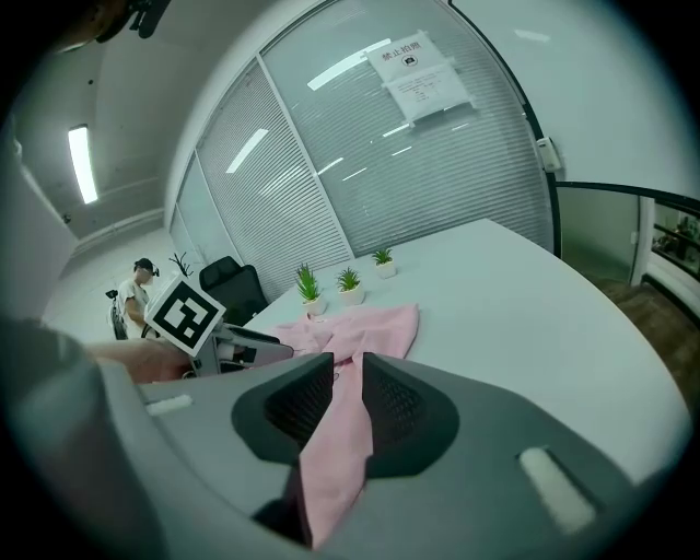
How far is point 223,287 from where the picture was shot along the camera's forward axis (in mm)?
1141

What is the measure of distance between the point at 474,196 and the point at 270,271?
145.7 centimetres

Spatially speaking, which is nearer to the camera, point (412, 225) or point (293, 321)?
point (293, 321)

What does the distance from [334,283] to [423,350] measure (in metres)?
0.48

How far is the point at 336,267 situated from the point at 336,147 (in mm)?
639

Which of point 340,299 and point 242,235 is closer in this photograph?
point 340,299

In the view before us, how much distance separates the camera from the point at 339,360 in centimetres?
23.2

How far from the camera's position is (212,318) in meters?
0.14

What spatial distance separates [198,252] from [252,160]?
1.75 m

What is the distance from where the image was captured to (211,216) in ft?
4.39

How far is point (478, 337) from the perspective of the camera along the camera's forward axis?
0.17m

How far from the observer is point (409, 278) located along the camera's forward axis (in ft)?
1.34

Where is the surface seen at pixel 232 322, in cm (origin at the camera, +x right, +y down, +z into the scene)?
(-95.7, 37.9, 115.1)

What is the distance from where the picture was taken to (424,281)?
0.36m

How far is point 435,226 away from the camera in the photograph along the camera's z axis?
2.386ft

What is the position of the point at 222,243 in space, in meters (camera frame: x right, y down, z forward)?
(-1.325, -0.333, 1.451)

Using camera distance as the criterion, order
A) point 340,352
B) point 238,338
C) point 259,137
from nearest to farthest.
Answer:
point 238,338, point 340,352, point 259,137
